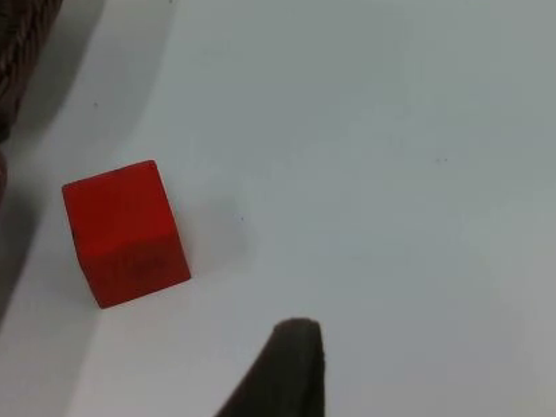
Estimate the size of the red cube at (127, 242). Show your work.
Real span ≈ 6.6 cm
Edge pixels: (106, 173), (143, 295)
Span in the image = √((143 - 106)² + (295 - 173)²) = 127 px
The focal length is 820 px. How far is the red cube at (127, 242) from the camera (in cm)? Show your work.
Distance = focal length × real span / span in the image = 820 × 6.6 / 127 = 42.6 cm
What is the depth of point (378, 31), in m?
0.563
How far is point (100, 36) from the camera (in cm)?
55.9
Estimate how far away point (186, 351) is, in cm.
41.0
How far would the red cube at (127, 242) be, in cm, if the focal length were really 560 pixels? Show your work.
Distance = focal length × real span / span in the image = 560 × 6.6 / 127 = 29.1 cm
